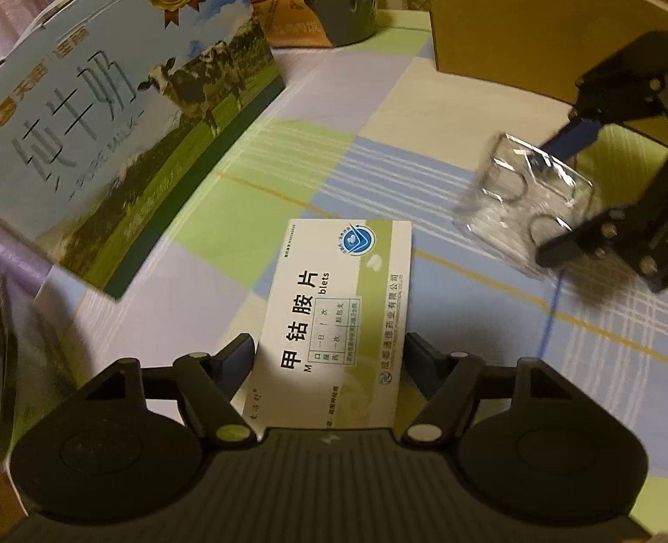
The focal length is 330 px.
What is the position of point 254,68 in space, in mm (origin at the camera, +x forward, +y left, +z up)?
(256, 73, 188)

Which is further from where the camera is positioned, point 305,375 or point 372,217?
point 372,217

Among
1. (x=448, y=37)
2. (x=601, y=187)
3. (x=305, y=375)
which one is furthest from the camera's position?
(x=448, y=37)

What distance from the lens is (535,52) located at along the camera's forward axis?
0.18m

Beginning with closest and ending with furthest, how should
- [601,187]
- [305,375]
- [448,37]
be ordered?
[305,375] → [601,187] → [448,37]

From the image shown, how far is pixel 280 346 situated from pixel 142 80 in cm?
20.3

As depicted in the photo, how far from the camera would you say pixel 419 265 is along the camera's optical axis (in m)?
0.18

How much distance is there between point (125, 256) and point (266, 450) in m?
0.23

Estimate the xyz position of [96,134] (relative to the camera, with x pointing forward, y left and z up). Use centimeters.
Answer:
(16.1, 15.8, 9.0)

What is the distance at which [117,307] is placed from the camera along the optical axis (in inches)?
8.84

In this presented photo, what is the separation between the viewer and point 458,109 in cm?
23.2

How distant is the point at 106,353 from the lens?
0.21 m

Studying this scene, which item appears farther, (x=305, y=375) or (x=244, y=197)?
(x=244, y=197)

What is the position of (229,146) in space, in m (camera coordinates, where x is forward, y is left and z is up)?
(0.273, 0.095, 0.113)

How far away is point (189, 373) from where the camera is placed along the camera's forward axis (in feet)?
0.28

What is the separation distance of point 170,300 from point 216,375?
13.3 cm

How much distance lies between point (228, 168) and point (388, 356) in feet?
0.69

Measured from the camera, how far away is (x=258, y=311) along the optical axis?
0.633 ft

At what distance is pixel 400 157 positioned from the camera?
22.1 cm

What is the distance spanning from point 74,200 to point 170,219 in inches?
3.54

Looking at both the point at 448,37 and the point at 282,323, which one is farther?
the point at 448,37

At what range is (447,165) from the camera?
0.21 meters

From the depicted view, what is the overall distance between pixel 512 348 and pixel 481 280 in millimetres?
42
